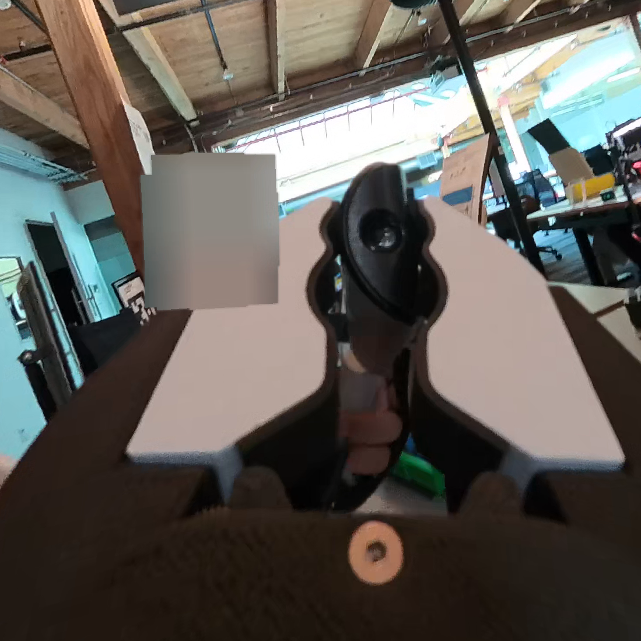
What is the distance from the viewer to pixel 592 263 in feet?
10.668

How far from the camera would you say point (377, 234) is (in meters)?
0.120

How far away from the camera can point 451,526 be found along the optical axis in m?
0.057

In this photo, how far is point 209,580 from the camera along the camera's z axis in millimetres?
56

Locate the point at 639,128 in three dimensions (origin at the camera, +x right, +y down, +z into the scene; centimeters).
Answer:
(153.5, -91.8, 193.2)

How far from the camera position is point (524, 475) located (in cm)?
6.6

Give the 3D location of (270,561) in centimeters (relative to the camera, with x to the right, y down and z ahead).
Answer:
(-0.4, 2.4, 5.7)

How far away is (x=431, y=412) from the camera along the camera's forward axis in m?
0.075

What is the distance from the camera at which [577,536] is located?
55 mm

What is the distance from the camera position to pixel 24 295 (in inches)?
39.46

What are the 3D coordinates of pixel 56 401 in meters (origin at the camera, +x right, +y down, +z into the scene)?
(-0.469, 0.127, 0.979)

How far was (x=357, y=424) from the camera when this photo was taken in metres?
0.267
